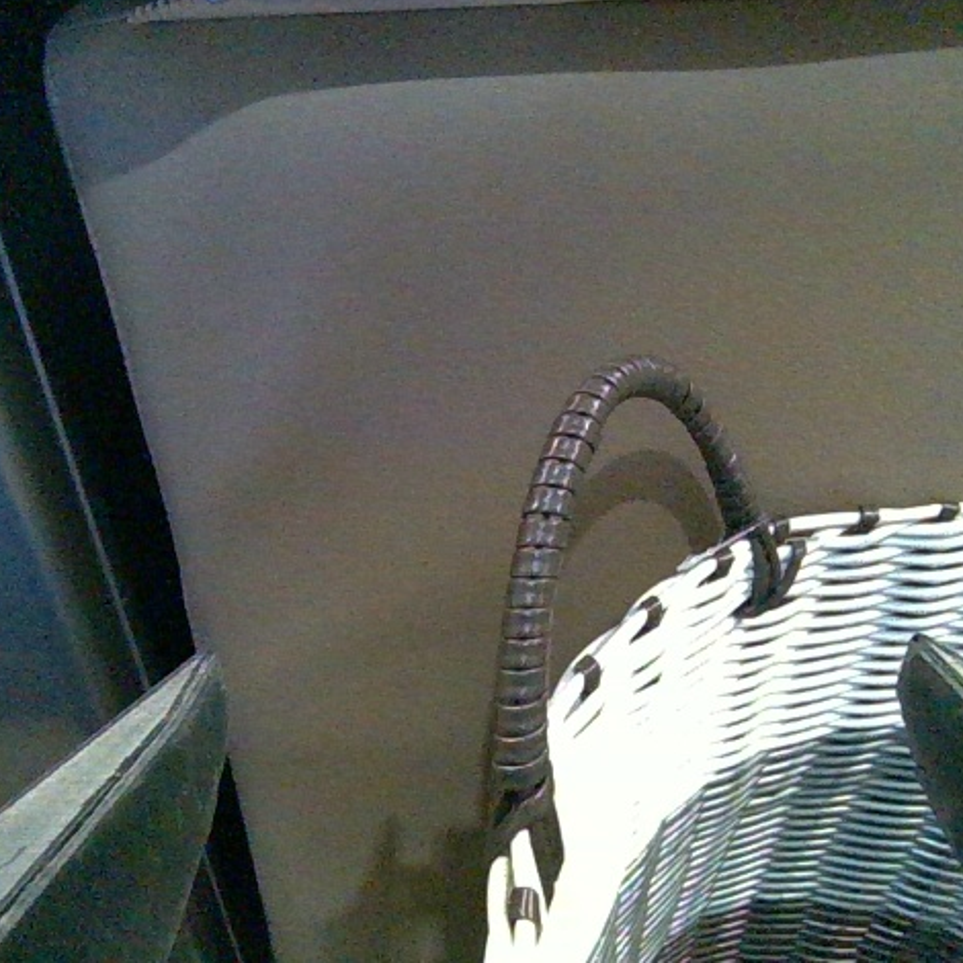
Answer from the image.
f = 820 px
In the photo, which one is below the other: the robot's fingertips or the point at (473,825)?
the point at (473,825)

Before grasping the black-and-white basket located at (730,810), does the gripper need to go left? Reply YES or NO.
NO

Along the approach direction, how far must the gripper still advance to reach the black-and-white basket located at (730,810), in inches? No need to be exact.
~6 in

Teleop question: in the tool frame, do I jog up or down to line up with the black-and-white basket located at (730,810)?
down

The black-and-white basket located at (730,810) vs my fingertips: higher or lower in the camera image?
lower

